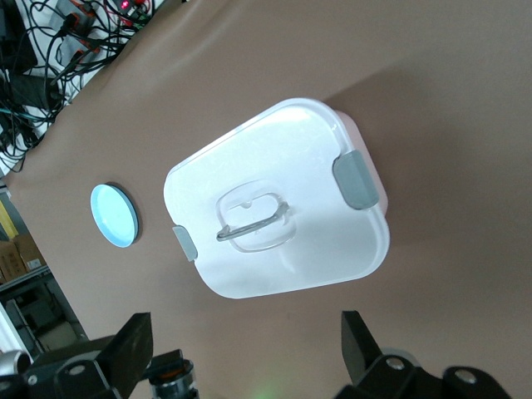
left-right and up-down from the gripper axis to the white box @ (307, 159): 61 millimeters right / 83 millimeters up
left-right and up-down from the gripper axis to the orange switch @ (172, 375): 57 millimeters left / 71 millimeters down
fingertip plane to the white box @ (307, 159): 230 millimeters
forward TCP travel left to the orange switch @ (172, 375): 56 millimeters
